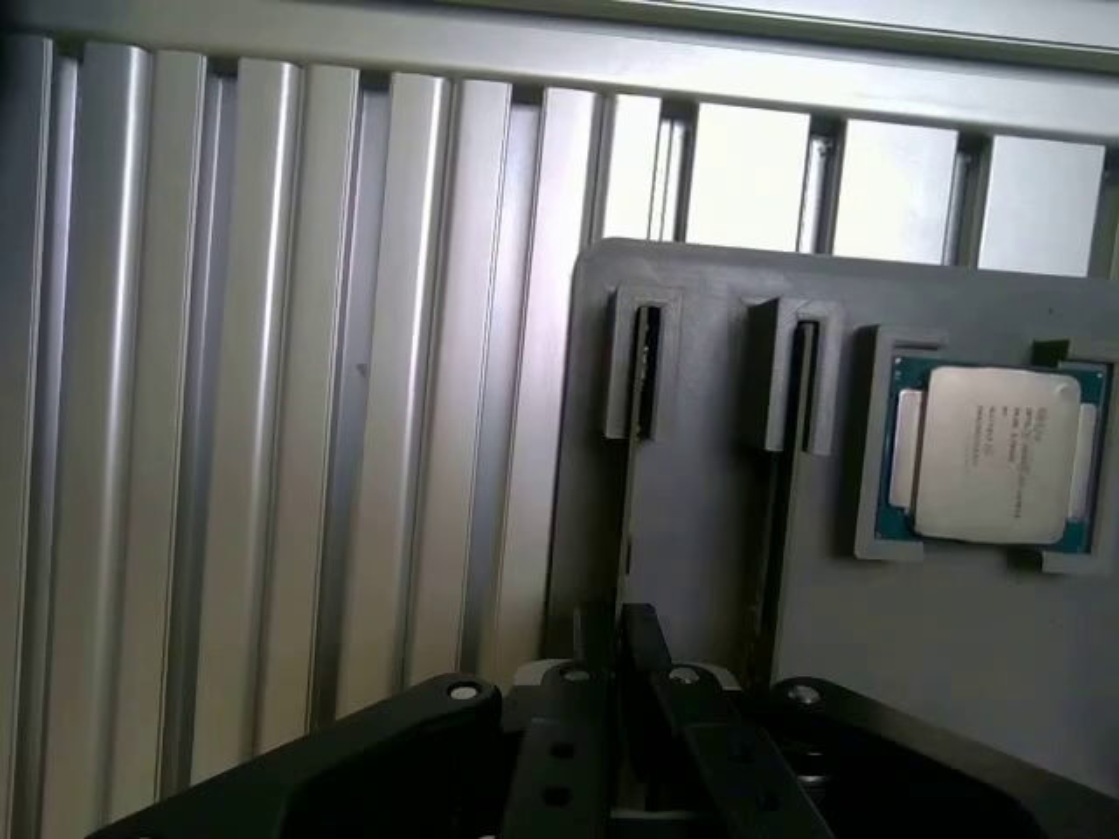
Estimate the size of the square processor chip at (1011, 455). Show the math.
Actual size ≈ 5.0 cm
Edge pixels: (888, 446), (1092, 461)
Size in pixels = √((1092 − 888)² + (461 − 446)²) = 205 px
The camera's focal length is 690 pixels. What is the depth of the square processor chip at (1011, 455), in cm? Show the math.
Distance = focal length × actual size ÷ size in pixels = 690 × 5.0 ÷ 205 = 16.8 cm
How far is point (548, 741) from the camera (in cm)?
8.8
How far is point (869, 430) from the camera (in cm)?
16.6
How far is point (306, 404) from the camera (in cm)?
18.4
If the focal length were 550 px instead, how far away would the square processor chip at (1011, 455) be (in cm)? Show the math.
Distance = focal length × actual size ÷ size in pixels = 550 × 5.0 ÷ 205 = 13.4 cm
